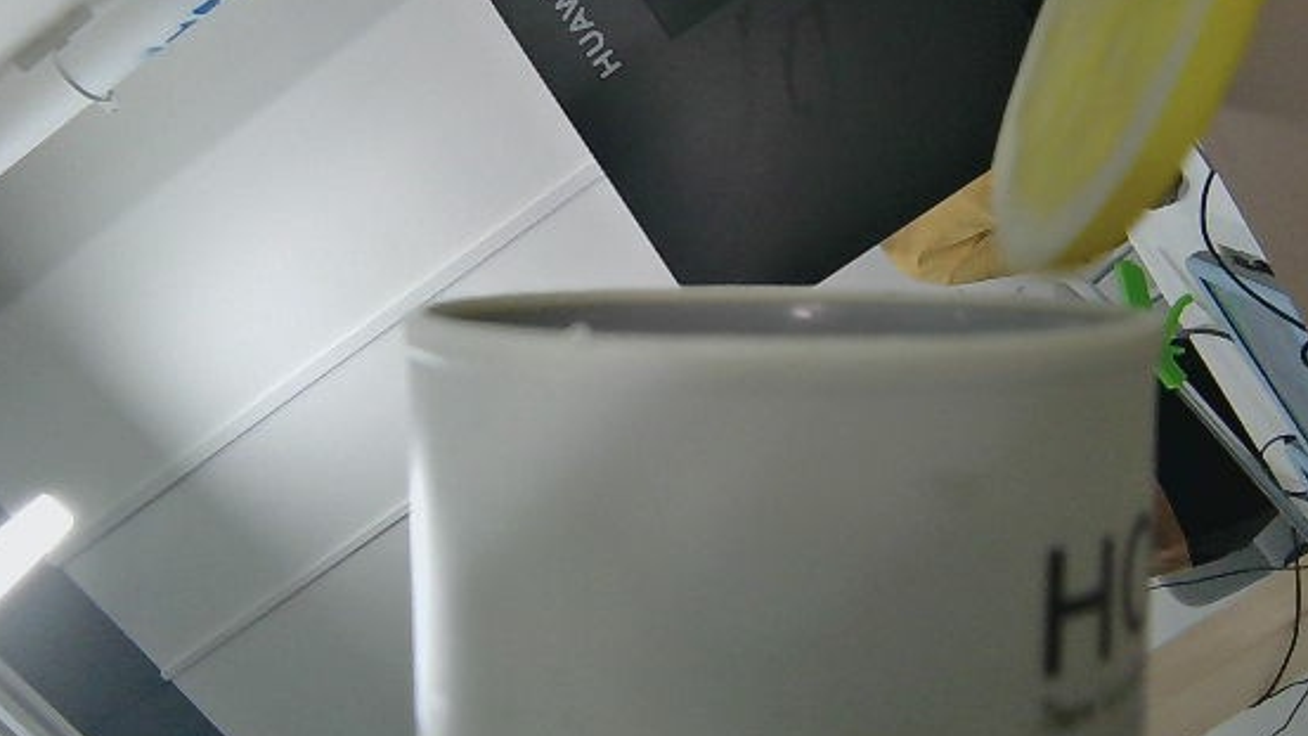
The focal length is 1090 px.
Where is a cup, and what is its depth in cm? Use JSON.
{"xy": [776, 564], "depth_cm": 10.2}
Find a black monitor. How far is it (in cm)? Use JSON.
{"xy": [788, 86], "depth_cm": 79.7}
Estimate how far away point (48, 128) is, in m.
2.249
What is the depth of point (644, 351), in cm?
10.5
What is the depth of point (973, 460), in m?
0.109
